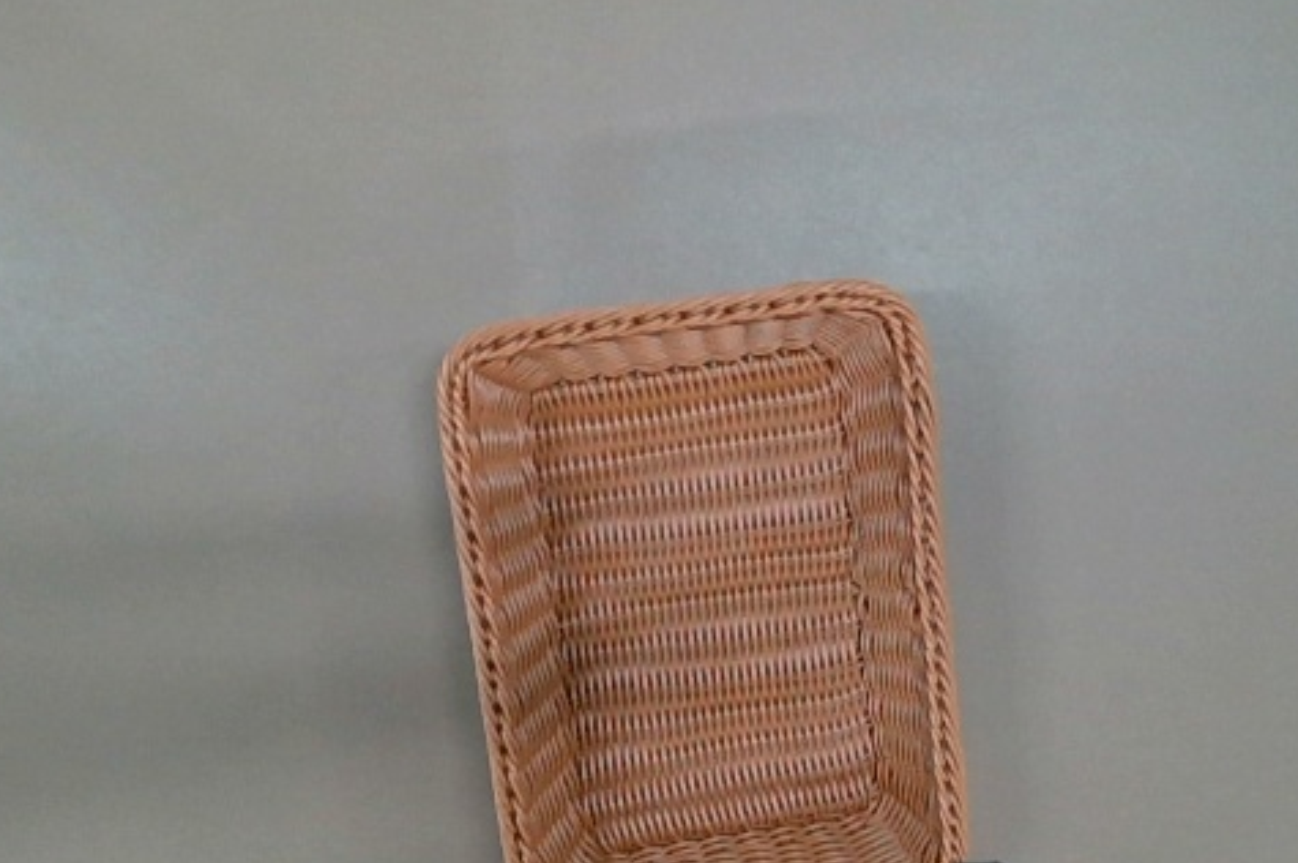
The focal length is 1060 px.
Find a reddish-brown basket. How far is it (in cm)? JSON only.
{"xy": [695, 482], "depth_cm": 58.3}
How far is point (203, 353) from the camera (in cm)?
57.7
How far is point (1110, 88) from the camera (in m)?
0.560
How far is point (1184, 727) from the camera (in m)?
0.610
